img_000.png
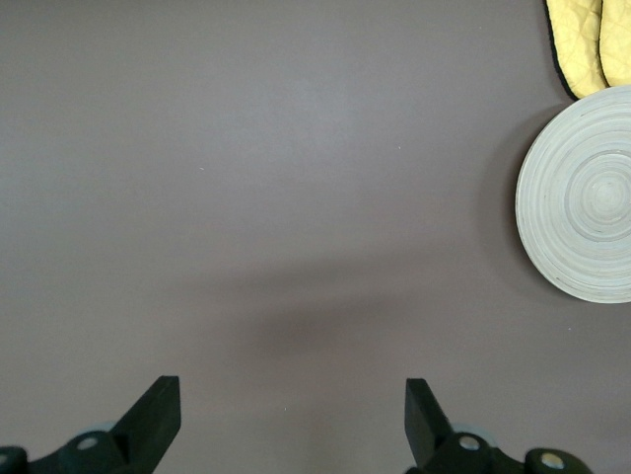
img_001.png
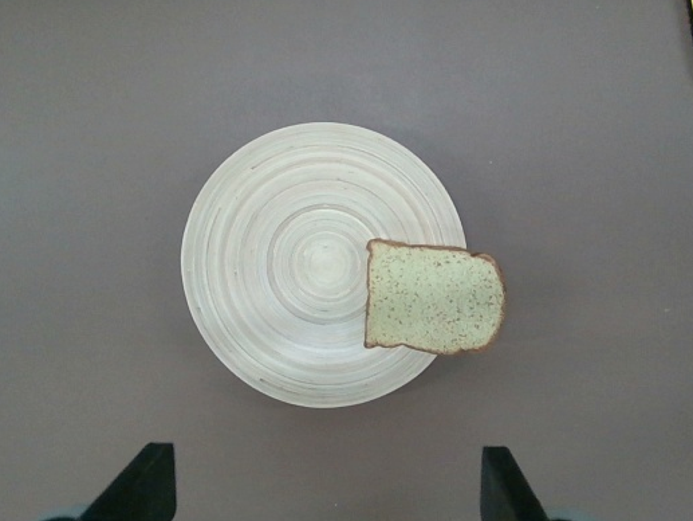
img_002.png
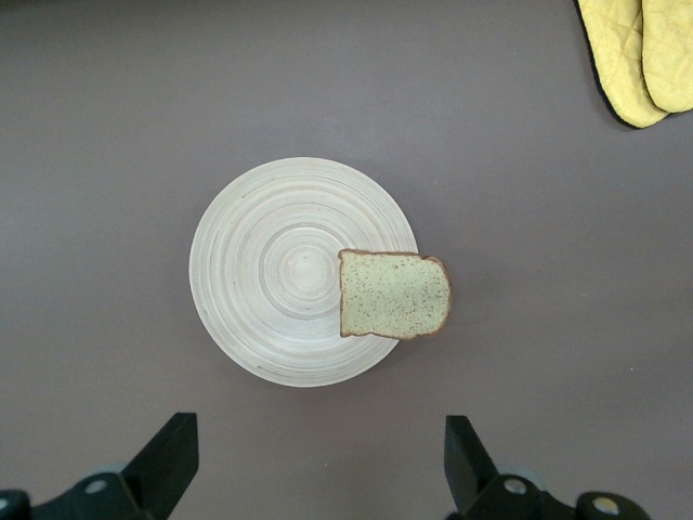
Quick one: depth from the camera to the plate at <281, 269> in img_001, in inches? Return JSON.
{"estimate_in": 22.6}
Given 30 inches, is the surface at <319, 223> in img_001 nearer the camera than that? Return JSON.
{"estimate": true}
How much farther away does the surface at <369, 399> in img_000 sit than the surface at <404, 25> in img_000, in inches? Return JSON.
{"estimate_in": 3.2}
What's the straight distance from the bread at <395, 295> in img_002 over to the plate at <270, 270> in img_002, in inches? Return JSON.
{"estimate_in": 6.8}
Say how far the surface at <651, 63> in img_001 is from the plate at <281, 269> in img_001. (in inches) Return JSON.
{"estimate_in": 17.8}
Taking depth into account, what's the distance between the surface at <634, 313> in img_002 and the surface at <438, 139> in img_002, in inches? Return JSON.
{"estimate_in": 14.2}
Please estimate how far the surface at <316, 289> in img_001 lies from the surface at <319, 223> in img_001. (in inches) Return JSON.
{"estimate_in": 2.9}
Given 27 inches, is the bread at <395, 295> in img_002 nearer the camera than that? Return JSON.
{"estimate": true}
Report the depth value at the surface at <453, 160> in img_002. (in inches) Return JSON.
{"estimate_in": 21.9}
